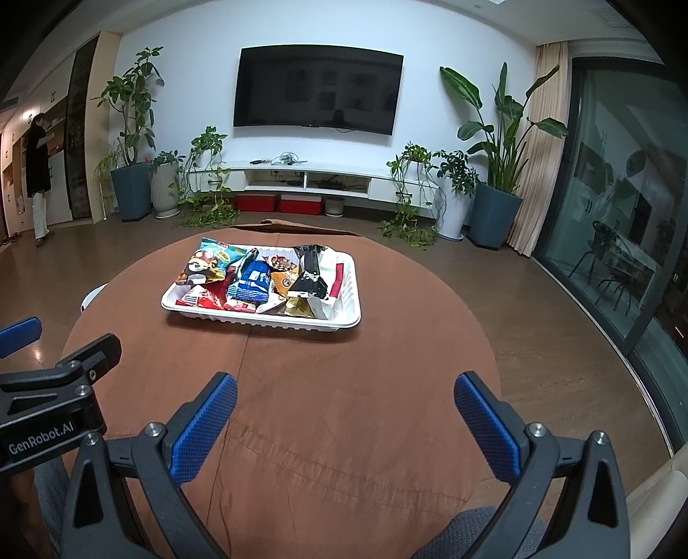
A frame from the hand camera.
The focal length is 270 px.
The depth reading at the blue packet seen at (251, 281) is 13 in.
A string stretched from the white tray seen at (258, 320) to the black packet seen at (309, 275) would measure 4 in.
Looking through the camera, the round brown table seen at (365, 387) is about 11 in away.
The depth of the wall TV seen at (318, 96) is 63 in.
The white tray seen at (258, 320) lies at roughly 12 in from the camera.
